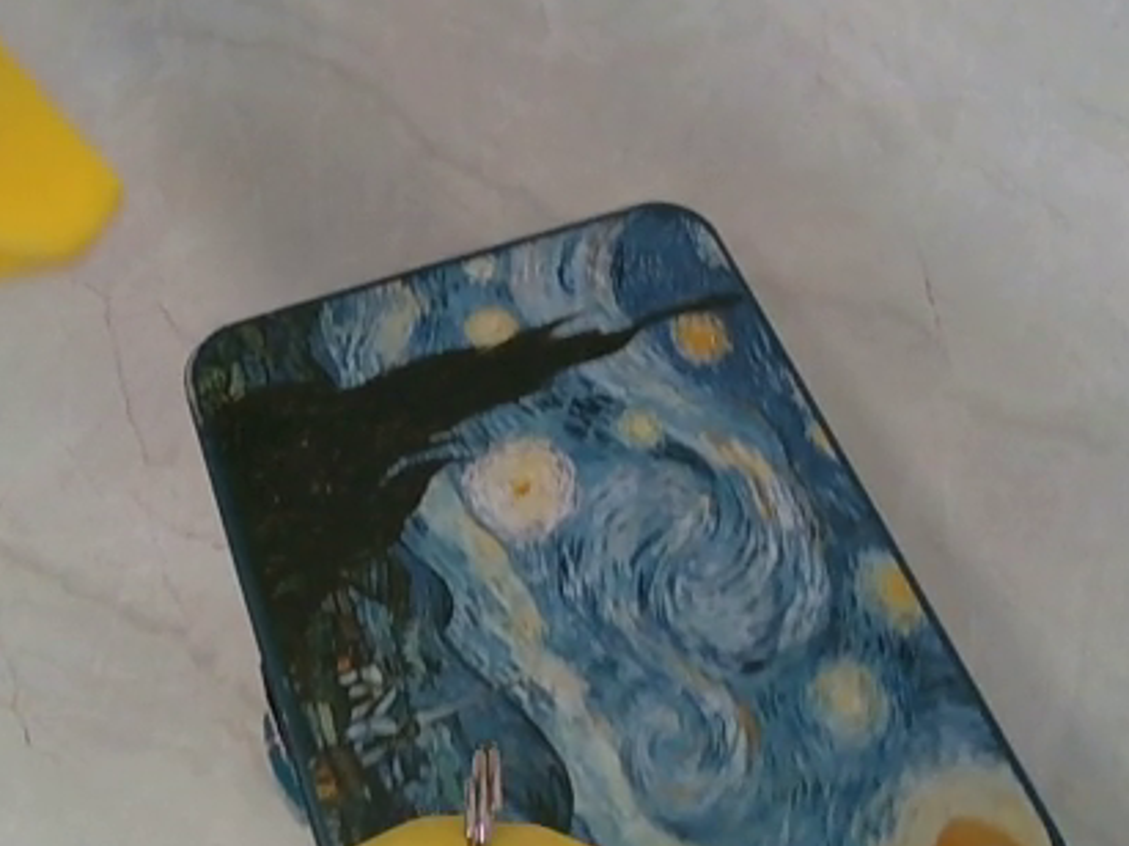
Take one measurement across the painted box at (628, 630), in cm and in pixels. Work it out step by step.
Real size ~ 13.1 cm
Opposite edges: (300, 817), (866, 495)
Apparent size = sqrt((866 - 300)**2 + (817 - 495)**2) = 651 px
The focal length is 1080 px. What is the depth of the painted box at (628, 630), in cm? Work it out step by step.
Depth = focal length * real size / apparent size = 1080 * 13.1 / 651 = 21.7 cm
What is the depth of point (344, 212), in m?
0.352
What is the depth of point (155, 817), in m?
0.270
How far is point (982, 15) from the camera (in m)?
0.393
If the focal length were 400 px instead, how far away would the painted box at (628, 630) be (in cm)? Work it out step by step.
Depth = focal length * real size / apparent size = 400 * 13.1 / 651 = 8.0 cm
